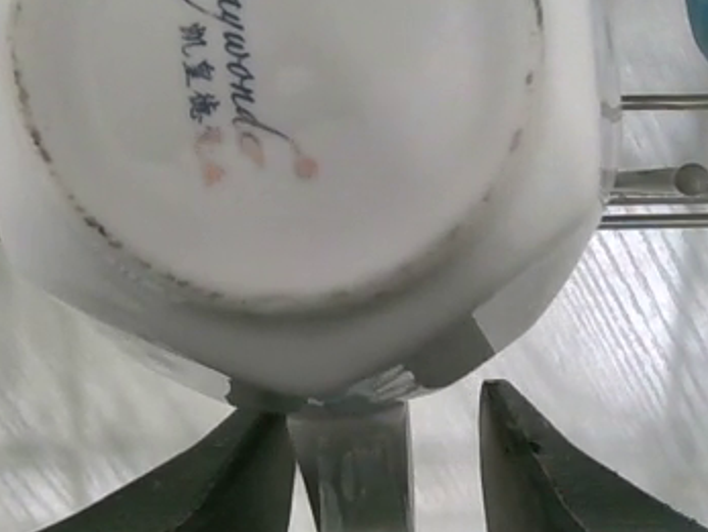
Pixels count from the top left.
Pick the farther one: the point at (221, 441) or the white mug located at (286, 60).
the point at (221, 441)
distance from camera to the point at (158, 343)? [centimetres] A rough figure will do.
8 cm
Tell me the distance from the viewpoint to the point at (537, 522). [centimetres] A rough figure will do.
9 cm
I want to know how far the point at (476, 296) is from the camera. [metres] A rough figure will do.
0.08 m
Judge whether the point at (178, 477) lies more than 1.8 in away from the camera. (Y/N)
Y
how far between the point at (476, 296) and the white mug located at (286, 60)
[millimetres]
28 mm
